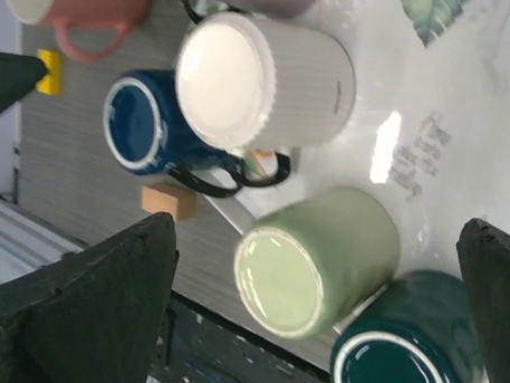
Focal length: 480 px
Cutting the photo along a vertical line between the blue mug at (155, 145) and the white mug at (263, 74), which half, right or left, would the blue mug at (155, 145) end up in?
Left
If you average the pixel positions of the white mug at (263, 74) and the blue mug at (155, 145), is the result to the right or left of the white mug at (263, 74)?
Left
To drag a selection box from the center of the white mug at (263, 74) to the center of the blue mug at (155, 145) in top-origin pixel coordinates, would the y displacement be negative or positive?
Positive
